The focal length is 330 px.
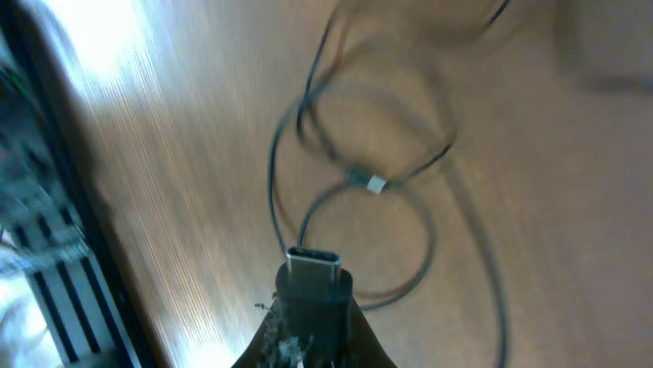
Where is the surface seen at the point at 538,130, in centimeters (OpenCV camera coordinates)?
(19.2, -4.7, 29.3)

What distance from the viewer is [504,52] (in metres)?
0.29

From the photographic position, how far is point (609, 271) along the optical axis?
290mm

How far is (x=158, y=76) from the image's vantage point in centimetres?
29.5

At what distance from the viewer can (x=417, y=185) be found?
0.29 m

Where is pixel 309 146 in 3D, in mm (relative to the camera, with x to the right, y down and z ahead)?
(-12, -32, 293)

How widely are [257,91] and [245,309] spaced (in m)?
0.19

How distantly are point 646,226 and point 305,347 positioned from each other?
370 mm

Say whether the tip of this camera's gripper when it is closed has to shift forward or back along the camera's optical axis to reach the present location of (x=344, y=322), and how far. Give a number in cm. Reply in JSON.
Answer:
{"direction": "back", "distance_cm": 2.5}

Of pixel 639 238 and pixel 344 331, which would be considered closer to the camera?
pixel 344 331

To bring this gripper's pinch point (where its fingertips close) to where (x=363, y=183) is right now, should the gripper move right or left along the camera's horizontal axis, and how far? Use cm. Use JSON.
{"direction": "right", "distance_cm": 3.6}

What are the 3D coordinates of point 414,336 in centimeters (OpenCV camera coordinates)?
(8.0, 13.5, 28.9)

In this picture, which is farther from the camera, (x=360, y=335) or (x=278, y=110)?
(x=278, y=110)

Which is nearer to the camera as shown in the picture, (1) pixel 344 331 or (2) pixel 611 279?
(1) pixel 344 331

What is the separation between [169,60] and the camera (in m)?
0.30

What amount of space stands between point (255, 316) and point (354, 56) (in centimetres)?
24.6

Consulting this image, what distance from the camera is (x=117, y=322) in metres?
0.27

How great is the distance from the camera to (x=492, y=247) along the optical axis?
291 millimetres

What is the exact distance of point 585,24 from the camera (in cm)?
29.5

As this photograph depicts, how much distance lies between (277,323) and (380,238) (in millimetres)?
234

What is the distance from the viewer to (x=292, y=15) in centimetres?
29.6

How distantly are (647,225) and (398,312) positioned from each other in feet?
0.77

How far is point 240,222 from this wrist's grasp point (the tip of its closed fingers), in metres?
0.21

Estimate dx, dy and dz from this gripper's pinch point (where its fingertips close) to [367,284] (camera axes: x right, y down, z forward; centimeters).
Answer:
(3.9, 5.4, 19.6)

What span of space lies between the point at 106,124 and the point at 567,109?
1.358 feet
